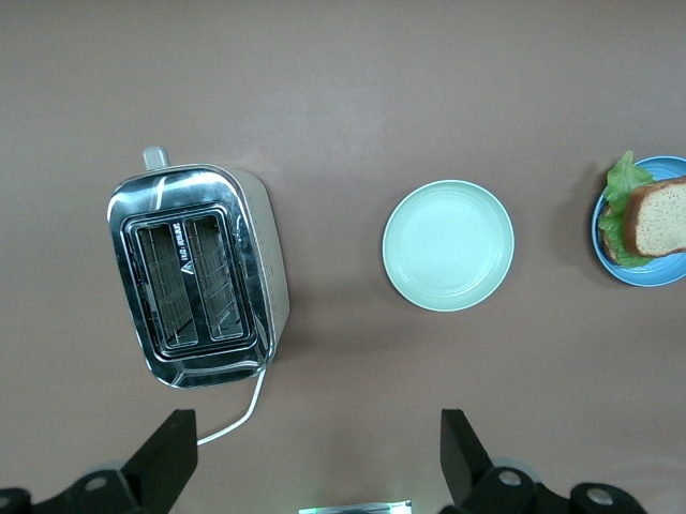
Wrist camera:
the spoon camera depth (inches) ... Not in the image
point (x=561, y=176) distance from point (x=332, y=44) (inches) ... 15
